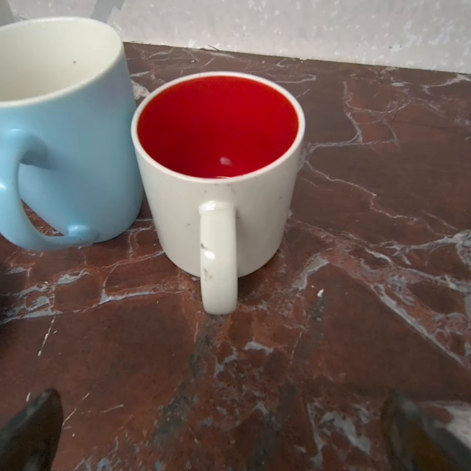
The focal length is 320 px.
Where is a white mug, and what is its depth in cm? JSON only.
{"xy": [218, 126], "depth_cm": 19.8}
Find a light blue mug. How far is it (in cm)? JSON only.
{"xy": [36, 83], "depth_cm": 18.7}
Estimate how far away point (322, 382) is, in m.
0.159
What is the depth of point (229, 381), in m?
0.160
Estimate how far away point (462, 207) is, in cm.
22.6
